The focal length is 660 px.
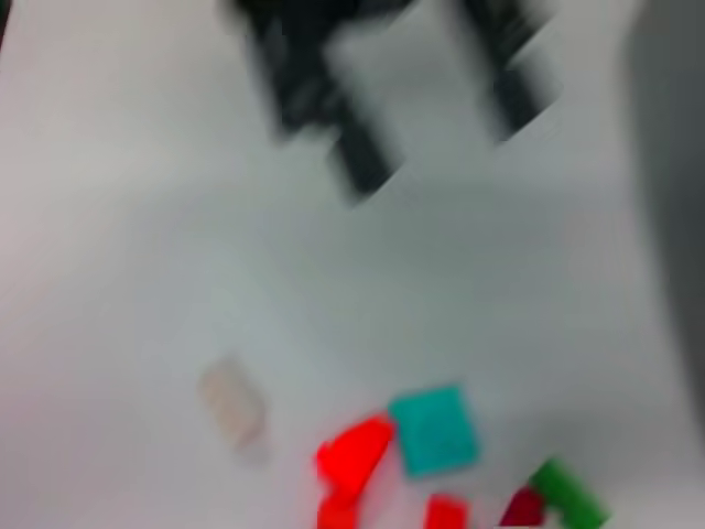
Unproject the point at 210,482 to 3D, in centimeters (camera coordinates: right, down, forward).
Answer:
(-6.2, 8.9, 28.0)

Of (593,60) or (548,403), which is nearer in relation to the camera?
(548,403)

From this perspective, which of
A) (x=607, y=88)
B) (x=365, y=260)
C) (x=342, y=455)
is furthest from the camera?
(x=607, y=88)

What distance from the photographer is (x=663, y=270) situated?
312 mm

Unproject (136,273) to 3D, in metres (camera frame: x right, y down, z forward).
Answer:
(-0.107, 0.003, 0.322)

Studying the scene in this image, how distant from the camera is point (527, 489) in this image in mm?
280

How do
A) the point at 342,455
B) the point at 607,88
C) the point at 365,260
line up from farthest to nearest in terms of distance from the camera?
1. the point at 607,88
2. the point at 365,260
3. the point at 342,455

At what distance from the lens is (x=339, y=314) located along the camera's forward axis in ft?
1.04

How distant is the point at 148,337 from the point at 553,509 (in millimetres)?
191

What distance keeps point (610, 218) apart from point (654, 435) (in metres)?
0.11

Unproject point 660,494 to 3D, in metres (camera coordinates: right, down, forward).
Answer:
(0.127, 0.095, 0.285)

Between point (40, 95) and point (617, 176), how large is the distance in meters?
0.31

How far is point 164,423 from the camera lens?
0.29m

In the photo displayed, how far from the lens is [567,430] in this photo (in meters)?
0.29

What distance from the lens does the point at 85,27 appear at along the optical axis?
391 mm

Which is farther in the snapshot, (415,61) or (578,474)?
(415,61)

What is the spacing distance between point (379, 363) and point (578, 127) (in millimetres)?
177

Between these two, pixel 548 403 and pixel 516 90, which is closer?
pixel 516 90

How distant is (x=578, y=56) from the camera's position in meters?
0.39

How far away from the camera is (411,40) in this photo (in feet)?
1.29

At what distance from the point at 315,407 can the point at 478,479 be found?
7.6 centimetres

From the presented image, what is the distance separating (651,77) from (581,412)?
0.17 m

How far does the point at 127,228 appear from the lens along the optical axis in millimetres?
333
